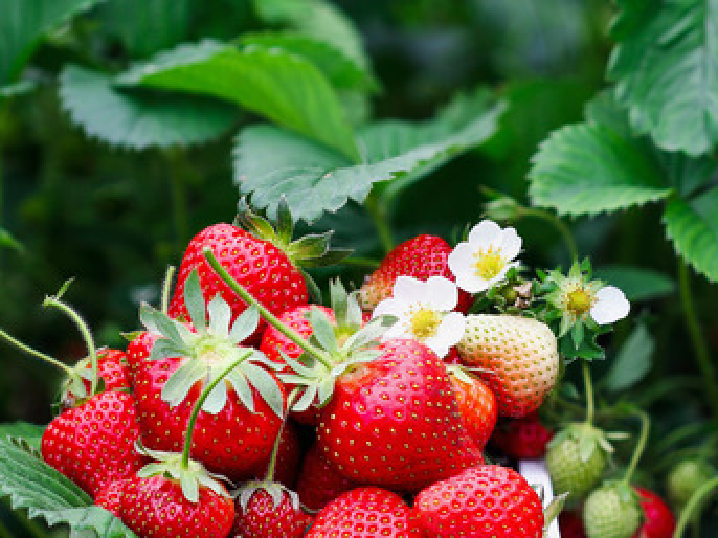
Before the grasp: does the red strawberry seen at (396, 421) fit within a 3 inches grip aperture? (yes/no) yes
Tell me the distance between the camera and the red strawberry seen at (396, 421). 18.9 inches
